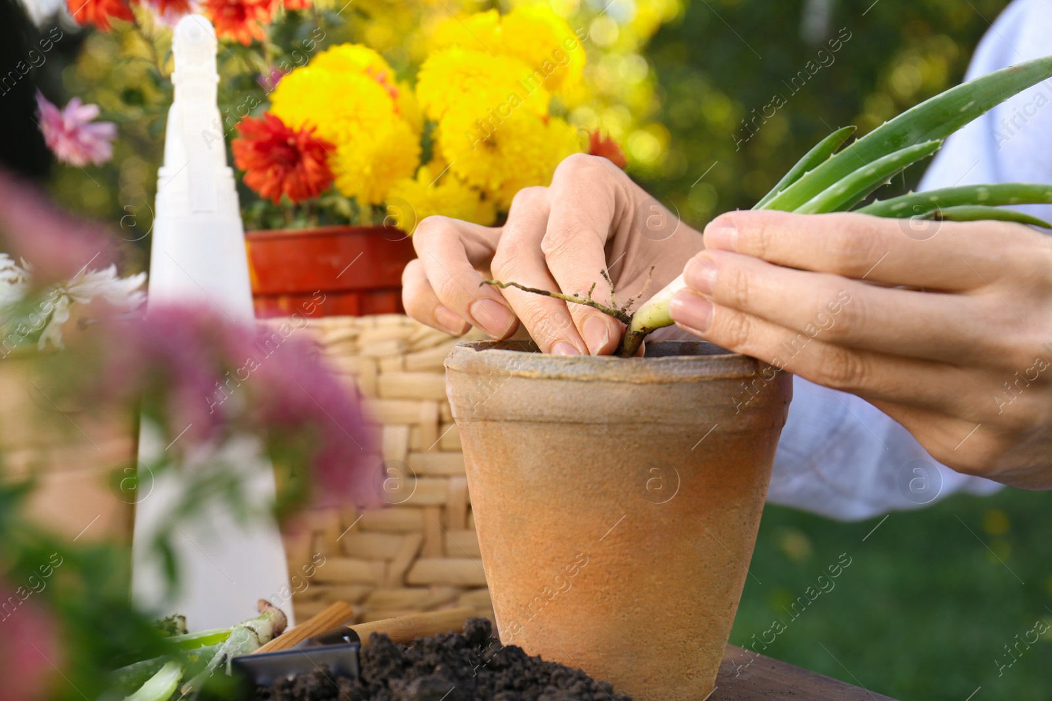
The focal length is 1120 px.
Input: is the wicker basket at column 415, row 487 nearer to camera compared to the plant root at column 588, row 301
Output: no
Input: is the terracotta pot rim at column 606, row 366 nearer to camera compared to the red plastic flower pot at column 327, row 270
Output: yes
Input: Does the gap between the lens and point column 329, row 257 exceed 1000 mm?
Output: no
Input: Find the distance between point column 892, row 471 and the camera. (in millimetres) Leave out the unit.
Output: 760
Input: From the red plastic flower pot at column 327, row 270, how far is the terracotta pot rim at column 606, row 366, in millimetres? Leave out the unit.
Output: 243
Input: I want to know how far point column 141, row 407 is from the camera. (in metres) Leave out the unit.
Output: 0.261
